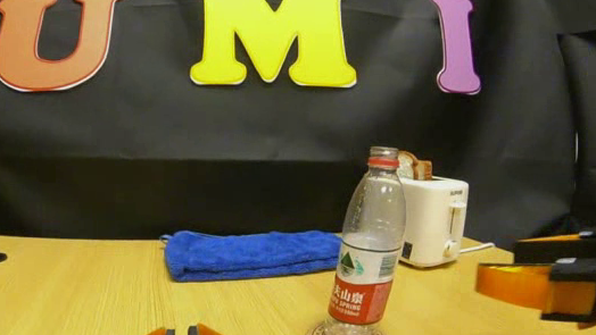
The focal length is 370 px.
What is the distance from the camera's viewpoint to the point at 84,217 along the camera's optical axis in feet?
1.995

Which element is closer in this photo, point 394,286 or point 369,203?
point 369,203

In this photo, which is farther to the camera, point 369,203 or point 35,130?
point 35,130

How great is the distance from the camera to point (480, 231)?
0.844 m

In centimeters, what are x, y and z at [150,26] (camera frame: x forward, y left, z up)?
(64.2, 27.7, 33.2)

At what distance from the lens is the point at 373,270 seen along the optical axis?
307mm

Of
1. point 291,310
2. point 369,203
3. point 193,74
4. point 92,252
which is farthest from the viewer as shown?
point 193,74

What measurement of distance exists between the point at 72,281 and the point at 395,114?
2.299ft

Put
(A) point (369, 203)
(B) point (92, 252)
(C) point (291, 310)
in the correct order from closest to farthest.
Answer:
(A) point (369, 203) → (C) point (291, 310) → (B) point (92, 252)

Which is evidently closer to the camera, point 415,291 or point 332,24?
point 415,291

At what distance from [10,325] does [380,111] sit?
755 millimetres

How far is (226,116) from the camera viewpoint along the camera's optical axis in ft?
2.219

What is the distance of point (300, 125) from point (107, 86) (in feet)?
1.279

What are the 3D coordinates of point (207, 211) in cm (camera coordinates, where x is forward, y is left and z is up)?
(67.5, 17.2, -9.7)

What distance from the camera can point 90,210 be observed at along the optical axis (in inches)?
24.02

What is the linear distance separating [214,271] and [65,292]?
0.209 m

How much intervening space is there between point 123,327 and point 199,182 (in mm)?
390

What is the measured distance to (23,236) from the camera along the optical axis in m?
0.579

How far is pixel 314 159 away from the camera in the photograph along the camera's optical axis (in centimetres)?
72.1

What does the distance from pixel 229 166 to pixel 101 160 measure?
0.245 m

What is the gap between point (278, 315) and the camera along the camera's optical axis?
38.2 cm

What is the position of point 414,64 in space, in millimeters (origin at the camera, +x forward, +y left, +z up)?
(780, -282, 261)

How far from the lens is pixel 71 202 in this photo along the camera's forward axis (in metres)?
0.598
